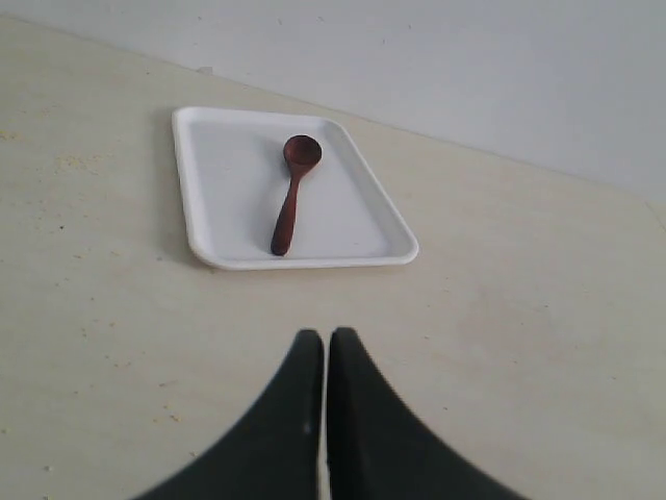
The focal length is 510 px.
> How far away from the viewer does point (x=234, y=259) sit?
Around 15.5 inches.
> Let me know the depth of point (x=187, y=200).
Around 16.7 inches.
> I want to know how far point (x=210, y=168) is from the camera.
Around 19.2 inches.
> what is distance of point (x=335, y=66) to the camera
Around 24.9 inches.
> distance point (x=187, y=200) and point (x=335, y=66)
Around 11.8 inches.
